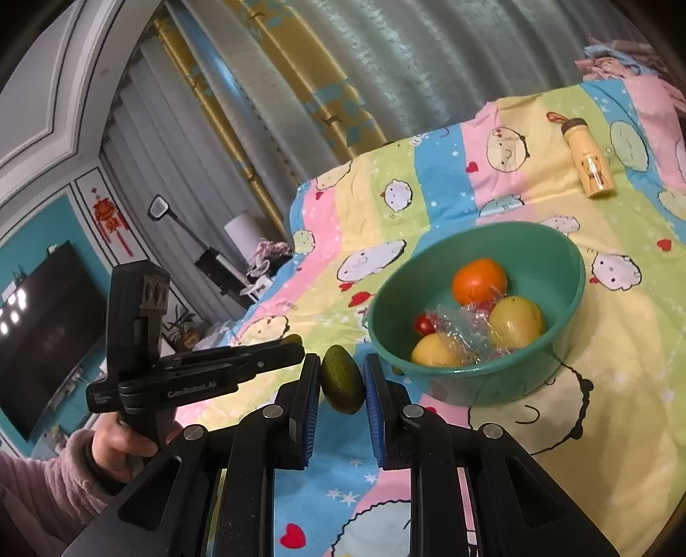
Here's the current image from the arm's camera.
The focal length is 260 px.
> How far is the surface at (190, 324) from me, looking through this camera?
2304 mm
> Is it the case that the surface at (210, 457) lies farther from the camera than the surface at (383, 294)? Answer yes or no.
no
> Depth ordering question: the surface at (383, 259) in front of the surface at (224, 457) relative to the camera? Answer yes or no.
no
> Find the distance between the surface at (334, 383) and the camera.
106 mm
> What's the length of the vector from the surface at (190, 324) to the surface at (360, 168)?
2360 mm
